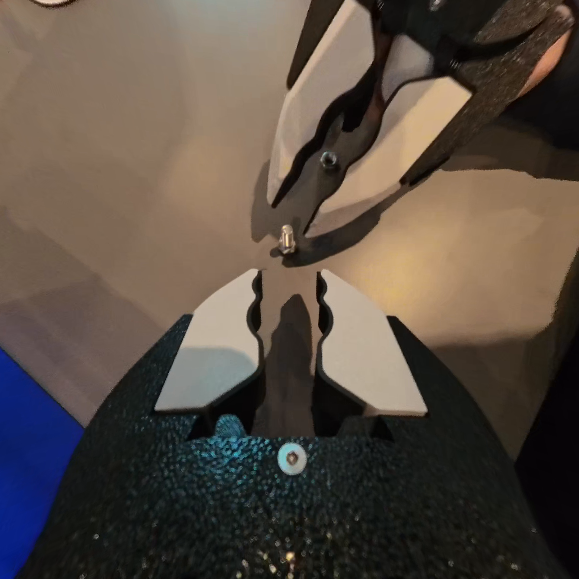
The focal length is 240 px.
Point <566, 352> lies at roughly 6.6 inches from the camera.
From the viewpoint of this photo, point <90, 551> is 1.5 inches away.
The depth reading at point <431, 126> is 4.2 inches.
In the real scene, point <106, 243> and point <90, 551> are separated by 8.0 inches, point to point.
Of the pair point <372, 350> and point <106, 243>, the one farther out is point <106, 243>.
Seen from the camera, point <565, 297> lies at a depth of 6.9 inches.
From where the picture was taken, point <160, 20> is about 9.0 inches away.
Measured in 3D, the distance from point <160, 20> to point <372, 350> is 13.6 inches.
